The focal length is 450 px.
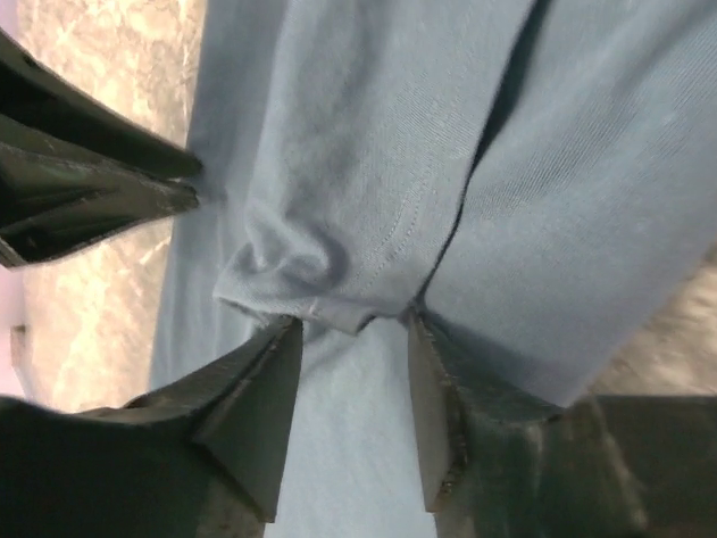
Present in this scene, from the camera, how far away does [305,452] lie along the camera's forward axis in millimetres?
218

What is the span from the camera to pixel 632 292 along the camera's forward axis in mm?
106

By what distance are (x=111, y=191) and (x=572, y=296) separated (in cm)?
19.4

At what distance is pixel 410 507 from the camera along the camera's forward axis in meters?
0.174

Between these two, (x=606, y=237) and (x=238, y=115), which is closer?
(x=606, y=237)

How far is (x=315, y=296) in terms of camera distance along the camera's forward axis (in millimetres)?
163

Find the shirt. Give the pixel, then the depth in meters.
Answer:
(372,132), 0.147 meters

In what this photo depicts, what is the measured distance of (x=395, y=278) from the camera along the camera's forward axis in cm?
15.0

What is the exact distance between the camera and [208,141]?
0.766 feet

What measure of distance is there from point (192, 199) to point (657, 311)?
0.651ft

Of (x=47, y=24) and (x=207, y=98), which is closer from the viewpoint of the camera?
(x=207, y=98)

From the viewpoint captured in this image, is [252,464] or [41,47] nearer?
[252,464]

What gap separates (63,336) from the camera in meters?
0.514

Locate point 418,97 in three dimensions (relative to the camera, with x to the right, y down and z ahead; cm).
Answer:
(1.8, -5.2, 13.4)

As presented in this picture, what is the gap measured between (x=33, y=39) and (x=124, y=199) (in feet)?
1.131

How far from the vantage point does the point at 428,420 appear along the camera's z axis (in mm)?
85

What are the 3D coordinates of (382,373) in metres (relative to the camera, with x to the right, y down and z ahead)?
(0.009, 0.041, 0.175)
